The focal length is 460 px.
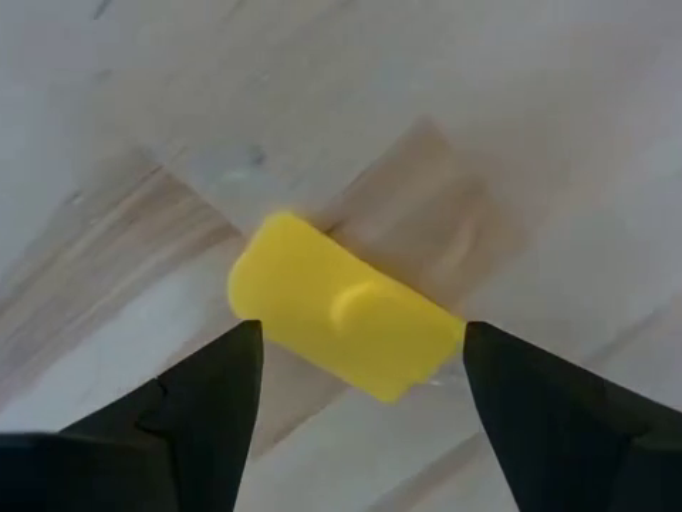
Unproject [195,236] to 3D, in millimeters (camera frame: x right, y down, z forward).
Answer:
(-35, -5, 109)

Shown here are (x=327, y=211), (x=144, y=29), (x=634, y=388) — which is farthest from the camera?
(x=634, y=388)

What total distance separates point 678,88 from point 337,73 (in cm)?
7.7

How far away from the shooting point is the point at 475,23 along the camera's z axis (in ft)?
0.31

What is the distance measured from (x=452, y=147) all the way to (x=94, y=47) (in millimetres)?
78

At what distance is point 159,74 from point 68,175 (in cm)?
3.1

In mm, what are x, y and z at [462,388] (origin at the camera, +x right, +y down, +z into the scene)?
(36, 40, 140)

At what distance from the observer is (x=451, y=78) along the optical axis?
100 millimetres

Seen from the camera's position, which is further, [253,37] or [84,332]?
[84,332]

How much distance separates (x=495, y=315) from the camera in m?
0.13

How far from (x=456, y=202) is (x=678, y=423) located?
6.3 centimetres

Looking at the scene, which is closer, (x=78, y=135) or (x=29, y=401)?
(x=78, y=135)

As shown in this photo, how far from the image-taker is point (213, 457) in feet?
0.24

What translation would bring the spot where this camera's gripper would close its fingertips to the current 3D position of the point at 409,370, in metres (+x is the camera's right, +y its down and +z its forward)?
(0.013, 0.012, 0.018)

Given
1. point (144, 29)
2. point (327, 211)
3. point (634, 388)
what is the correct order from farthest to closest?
point (634, 388), point (327, 211), point (144, 29)

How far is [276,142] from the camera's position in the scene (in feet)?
0.33

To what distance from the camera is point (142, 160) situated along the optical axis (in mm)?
100

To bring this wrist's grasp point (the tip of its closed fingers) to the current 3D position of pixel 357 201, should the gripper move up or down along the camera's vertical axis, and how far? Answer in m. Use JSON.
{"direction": "up", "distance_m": 0.033}

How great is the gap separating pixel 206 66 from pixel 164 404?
67mm

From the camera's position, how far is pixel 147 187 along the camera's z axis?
10.3 centimetres

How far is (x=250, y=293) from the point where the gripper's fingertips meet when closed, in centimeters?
3.1

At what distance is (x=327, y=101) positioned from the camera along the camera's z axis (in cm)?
9.9

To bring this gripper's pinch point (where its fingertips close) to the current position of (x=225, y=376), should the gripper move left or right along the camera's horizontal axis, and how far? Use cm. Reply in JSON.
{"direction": "left", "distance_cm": 2.5}

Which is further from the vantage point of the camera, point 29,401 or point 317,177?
point 29,401

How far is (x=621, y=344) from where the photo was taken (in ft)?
0.45

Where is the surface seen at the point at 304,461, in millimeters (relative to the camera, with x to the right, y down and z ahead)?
(-12, 66, 147)

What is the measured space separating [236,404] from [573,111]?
0.314ft
